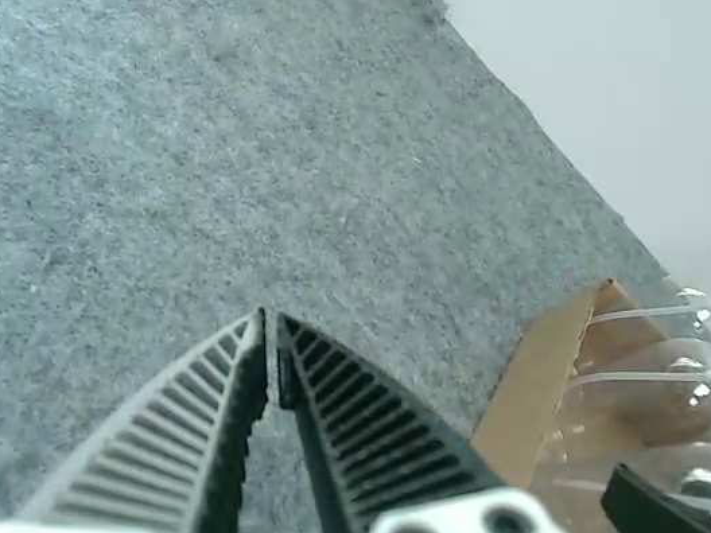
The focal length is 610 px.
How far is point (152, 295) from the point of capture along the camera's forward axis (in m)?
0.20

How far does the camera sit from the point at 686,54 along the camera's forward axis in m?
0.38

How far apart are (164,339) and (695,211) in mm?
379

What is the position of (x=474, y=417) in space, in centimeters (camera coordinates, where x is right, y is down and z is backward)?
(4.9, 6.3, -25.4)

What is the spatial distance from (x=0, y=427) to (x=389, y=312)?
0.14 m

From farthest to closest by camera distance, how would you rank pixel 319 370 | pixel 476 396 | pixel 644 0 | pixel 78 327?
pixel 644 0, pixel 476 396, pixel 78 327, pixel 319 370

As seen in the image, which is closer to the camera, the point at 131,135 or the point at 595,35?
the point at 131,135

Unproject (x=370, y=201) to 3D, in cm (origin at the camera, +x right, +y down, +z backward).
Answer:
(0.7, -2.9, -27.3)

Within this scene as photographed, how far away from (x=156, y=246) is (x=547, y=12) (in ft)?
1.07

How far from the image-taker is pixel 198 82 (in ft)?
0.83

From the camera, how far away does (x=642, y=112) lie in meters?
0.41

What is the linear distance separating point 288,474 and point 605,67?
347 millimetres

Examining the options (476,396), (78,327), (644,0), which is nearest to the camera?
(78,327)

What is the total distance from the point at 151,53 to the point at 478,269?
0.572 ft

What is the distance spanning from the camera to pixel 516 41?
430 mm

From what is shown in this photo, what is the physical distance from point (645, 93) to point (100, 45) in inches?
13.21

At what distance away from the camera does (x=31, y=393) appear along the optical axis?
0.17 m

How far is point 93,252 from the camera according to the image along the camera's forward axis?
19.8 centimetres

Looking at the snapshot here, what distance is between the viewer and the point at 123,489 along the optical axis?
0.287 ft

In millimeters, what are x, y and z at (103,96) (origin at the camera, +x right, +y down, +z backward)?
(-96, -65, -230)

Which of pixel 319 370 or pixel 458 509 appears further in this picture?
pixel 319 370

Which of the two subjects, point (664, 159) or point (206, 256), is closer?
point (206, 256)

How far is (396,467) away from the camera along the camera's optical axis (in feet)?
0.31
